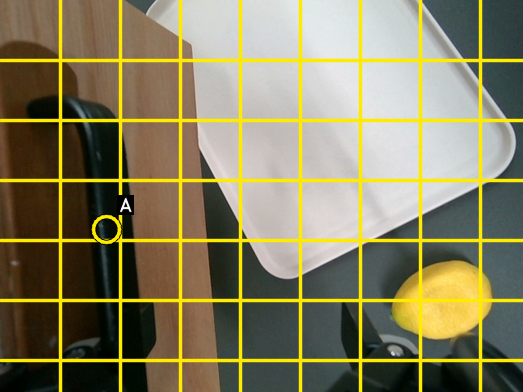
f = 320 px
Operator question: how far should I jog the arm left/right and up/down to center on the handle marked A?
Left by 43 millimeters, up by 48 millimeters.
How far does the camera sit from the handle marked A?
104 millimeters.
